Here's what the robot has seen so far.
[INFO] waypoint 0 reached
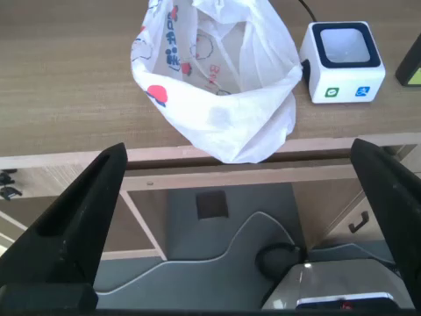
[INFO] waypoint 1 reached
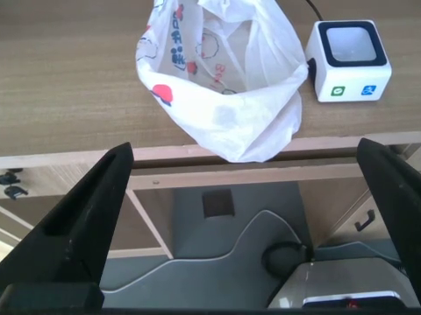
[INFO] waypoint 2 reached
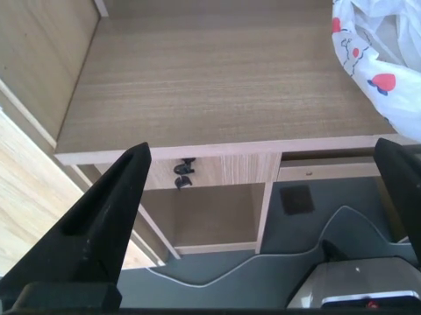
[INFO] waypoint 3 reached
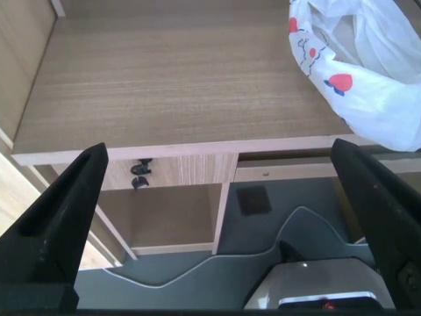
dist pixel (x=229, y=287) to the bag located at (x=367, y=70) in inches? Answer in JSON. {"result_in": 32.5}
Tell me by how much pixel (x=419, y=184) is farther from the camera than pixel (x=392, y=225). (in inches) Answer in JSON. {"result_in": 25.5}
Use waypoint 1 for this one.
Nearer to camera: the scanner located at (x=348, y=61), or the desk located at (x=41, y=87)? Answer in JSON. {"result": "scanner"}
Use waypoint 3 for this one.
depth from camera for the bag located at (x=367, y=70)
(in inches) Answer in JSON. {"result_in": 13.5}
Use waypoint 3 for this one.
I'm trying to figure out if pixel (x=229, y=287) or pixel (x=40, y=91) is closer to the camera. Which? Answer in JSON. {"result": "pixel (x=40, y=91)"}
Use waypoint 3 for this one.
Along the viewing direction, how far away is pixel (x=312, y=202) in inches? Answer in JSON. {"result_in": 44.7}
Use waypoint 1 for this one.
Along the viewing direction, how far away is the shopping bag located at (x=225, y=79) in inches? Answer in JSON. {"result_in": 18.3}
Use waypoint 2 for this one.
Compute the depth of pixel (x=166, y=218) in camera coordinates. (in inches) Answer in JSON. {"result_in": 34.1}
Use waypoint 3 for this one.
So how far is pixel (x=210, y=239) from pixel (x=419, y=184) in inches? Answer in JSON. {"result_in": 23.0}
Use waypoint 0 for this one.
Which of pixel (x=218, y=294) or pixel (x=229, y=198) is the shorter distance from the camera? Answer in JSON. {"result": "pixel (x=218, y=294)"}
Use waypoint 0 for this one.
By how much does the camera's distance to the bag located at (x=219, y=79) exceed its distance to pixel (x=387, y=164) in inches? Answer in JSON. {"result_in": 14.1}
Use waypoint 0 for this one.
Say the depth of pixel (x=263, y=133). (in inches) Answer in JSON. {"result_in": 14.5}
